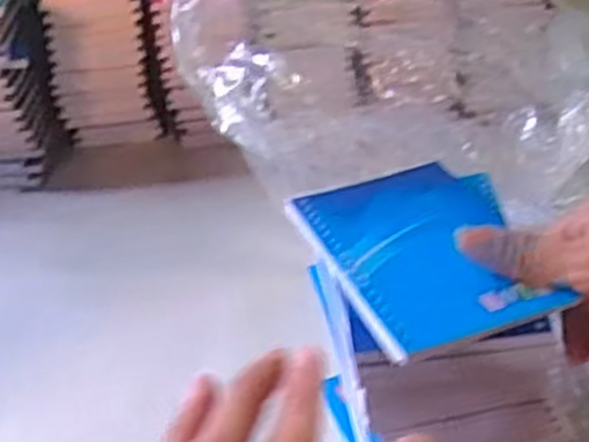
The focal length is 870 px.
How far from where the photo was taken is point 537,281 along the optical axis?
0.34 metres

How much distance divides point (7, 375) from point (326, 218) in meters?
0.35

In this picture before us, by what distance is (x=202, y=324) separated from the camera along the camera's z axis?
0.67 metres

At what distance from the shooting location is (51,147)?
882 mm

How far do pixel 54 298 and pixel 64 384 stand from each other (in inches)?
4.27

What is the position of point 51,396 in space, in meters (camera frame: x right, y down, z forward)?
(-0.165, 0.123, 0.629)

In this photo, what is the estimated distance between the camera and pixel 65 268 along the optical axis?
2.526 ft

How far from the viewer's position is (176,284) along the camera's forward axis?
0.72 m

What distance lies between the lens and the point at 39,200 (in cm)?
86.0

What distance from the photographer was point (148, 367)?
642 mm

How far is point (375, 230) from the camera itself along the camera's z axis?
0.39 meters

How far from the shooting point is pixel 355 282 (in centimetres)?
35.7

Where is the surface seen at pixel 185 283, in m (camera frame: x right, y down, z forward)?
(-0.085, 0.051, 0.719)

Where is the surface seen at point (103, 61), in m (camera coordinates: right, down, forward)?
(-0.180, -0.153, 0.886)

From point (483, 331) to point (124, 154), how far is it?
617 millimetres
